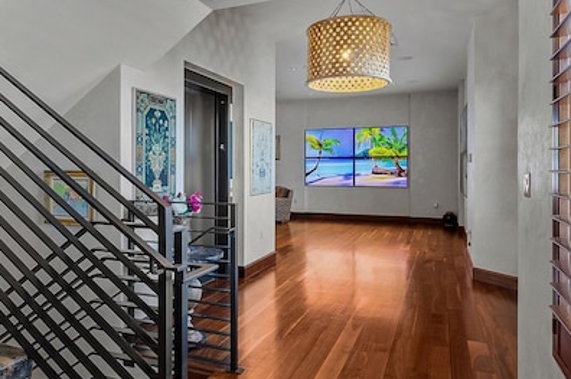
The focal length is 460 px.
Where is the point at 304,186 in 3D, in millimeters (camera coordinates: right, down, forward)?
(444, -75, 11312)

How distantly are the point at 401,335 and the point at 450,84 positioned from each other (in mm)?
7092

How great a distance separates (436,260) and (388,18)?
10.6ft

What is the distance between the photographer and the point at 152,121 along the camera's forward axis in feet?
12.0

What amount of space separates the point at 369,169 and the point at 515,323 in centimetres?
713

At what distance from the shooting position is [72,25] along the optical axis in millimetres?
2656

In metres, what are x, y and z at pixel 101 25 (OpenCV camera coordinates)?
(-1.18, -1.05, 2.81)

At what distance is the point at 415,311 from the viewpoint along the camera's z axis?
4.09m

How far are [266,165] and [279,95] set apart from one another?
5.08 metres

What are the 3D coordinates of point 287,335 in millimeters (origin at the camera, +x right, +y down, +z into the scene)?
(6, 1096, 3459)

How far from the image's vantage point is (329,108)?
36.2ft

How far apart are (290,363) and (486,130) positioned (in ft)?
12.3

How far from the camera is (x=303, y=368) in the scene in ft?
9.49

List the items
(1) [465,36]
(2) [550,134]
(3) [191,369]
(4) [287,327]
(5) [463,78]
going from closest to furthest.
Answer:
(2) [550,134] → (3) [191,369] → (4) [287,327] → (1) [465,36] → (5) [463,78]

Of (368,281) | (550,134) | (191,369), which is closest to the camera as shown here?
(550,134)

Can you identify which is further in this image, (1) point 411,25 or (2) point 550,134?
(1) point 411,25

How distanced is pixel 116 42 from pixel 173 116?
987 millimetres

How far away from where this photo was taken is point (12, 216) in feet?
11.9

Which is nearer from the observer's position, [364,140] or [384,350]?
[384,350]

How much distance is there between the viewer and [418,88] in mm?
9782

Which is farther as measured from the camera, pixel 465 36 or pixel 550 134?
pixel 465 36

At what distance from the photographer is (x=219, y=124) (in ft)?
16.9

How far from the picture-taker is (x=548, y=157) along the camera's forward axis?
1866 mm
